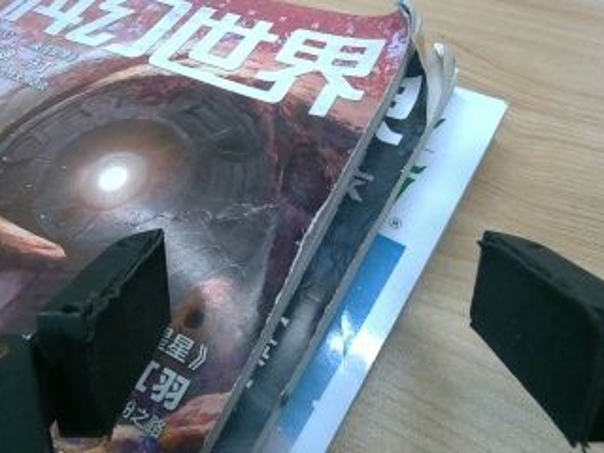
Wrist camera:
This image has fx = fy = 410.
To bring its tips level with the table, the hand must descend 3.0 centimetres.
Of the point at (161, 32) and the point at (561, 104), the point at (561, 104) is lower.
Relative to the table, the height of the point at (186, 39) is 3.3 centimetres.
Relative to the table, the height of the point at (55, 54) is 3.3 centimetres.
